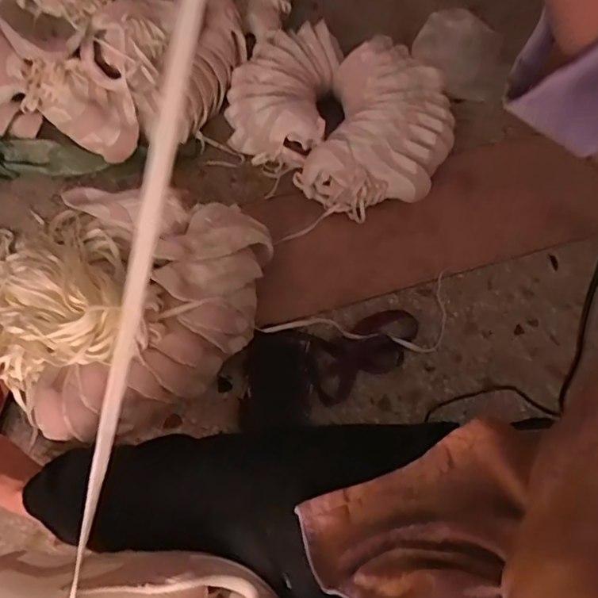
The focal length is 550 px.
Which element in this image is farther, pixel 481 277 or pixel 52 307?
pixel 481 277

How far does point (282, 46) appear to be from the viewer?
4.005ft

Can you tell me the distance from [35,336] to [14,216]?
42.6cm

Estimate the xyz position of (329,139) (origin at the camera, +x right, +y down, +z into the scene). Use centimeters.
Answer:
(6.2, -32.5, 112.6)

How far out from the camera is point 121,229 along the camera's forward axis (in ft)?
3.021

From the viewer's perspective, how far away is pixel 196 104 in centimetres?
119.1

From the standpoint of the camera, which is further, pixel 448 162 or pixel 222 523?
pixel 448 162

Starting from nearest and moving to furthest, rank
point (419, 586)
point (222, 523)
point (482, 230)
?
point (419, 586) < point (222, 523) < point (482, 230)

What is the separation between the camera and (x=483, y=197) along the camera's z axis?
1166 millimetres

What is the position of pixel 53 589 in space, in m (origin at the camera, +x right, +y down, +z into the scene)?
(-0.181, 0.214, 0.409)

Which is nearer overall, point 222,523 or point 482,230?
point 222,523

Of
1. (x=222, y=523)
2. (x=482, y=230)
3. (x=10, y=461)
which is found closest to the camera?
(x=222, y=523)

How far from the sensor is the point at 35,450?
34.26 inches

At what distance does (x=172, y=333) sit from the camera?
796 millimetres

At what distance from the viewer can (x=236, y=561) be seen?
1.427 ft

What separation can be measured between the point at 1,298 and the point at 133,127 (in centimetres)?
43.6

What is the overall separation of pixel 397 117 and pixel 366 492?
907mm

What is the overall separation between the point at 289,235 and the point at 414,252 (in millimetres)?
265

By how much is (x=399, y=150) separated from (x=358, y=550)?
34.72 inches

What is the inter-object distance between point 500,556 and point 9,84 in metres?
1.140

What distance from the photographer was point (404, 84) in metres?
1.210

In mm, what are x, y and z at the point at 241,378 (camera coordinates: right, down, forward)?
(-95, 132, 916)

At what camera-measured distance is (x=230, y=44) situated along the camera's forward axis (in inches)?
49.86
